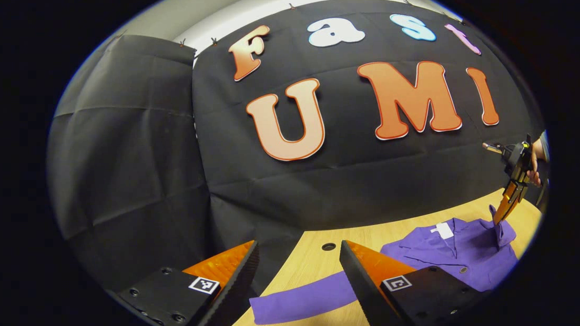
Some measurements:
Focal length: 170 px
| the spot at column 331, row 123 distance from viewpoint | 51.3 cm |
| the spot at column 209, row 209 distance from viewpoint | 74.1 cm |
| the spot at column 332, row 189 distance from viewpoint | 57.1 cm |
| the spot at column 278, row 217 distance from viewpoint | 69.1 cm |
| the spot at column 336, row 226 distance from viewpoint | 61.0 cm |
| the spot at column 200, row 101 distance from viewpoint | 66.4 cm |
